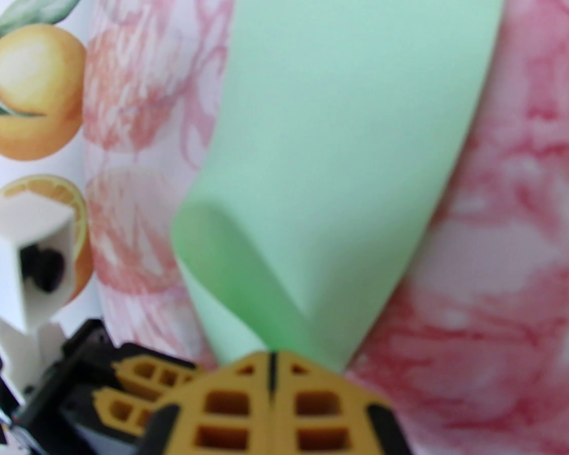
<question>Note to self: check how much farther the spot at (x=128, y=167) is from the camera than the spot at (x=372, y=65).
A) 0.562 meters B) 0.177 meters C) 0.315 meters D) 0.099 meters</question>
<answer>B) 0.177 meters</answer>
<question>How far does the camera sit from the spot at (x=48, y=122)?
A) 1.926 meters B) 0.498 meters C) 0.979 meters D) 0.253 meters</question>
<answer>B) 0.498 meters</answer>
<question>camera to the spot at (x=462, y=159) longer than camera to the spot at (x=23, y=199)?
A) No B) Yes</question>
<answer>A) No</answer>
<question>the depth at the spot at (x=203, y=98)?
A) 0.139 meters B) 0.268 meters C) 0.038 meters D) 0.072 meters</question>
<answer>A) 0.139 meters</answer>
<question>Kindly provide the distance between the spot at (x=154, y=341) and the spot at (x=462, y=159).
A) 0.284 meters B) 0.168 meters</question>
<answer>A) 0.284 meters</answer>
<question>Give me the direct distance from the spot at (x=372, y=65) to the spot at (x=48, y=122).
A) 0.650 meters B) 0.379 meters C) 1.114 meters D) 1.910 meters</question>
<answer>A) 0.650 meters</answer>
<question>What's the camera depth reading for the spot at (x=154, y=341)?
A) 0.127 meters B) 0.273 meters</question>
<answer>B) 0.273 meters</answer>
